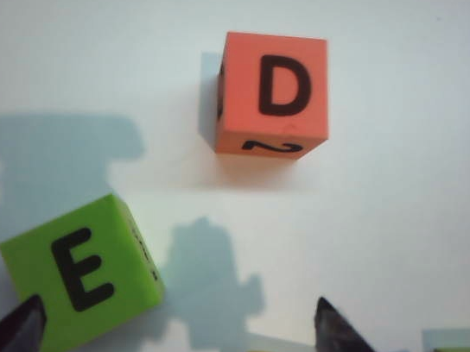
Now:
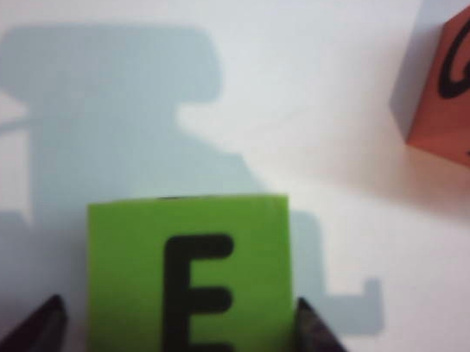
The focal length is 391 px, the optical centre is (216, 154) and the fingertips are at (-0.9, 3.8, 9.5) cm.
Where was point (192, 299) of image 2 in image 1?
[77, 268]
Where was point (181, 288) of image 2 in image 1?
[69, 265]
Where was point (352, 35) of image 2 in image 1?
[165, 95]
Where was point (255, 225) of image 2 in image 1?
[100, 217]
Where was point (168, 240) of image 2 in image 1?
[51, 244]
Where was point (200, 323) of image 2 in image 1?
[87, 279]
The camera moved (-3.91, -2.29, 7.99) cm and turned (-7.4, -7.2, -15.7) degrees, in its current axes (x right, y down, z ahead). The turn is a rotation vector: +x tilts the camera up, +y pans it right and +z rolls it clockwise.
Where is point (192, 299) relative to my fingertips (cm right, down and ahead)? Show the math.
In image 1: (77, 268)
Lens distortion: small
Corrected for the turn = (77, 268) rotated by (7.4, 7.2, 15.7) degrees = (115, 180)
Parallax in y = 180 − 299 = -119 px
Pixels from centre = 180 − 154 = 26 px
Depth = (focal length × move down − pixels from centre × move ahead) / parallax = (391 × (-2.29) − 26 × 7.99) / (-119) = (-895.39 − 207.74) / (-119) = -1103.13 / (-119) = 9.3 cm
Right of the camera = (x − centre x) × depth / focal length = (192 − 216) × 9.3 / 391 = -0.6 cm
Down from the camera = (y − centre y) × depth / focal length = (299 − 154) × 9.3 / 391 = 3.4 cm
Offset = (right, down, depth) − fingertips = (-0.6, 3.4, 9.3) − (-0.9, 3.8, 9.5) = (0.3, -0.4, -0.2) cm
Between the fingers? yes
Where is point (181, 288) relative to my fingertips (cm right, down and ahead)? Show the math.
In image 1: (69, 265)
Lens distortion: small
Corrected for the turn = (69, 265) rotated by (7.4, 7.2, 15.7) degrees = (109, 175)
Parallax in y = 175 − 288 = -113 px
Pixels from centre = 175 − 154 = 21 px
Depth = (focal length × move down − pixels from centre × move ahead) / parallax = (391 × (-2.29) − 21 × 7.99) / (-113) = (-895.39 − 167.79) / (-113) = -1063.18 / (-113) = 9.4 cm
Right of the camera = (x − centre x) × depth / focal length = (181 − 216) × 9.4 / 391 = -0.8 cm
Down from the camera = (y − centre y) × depth / focal length = (288 − 154) × 9.4 / 391 = 3.2 cm
Offset = (right, down, depth) − fingertips = (-0.8, 3.2, 9.4) − (-0.9, 3.8, 9.5) = (0.1, -0.6, -0.1) cm
Between the fingers? yes
